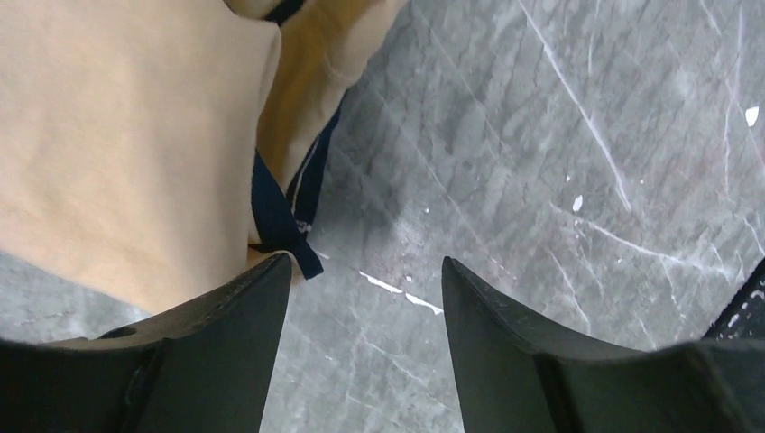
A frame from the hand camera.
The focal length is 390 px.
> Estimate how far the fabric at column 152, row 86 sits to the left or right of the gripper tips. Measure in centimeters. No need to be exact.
Left by 6 centimeters
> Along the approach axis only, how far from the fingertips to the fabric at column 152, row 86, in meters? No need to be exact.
0.02 meters
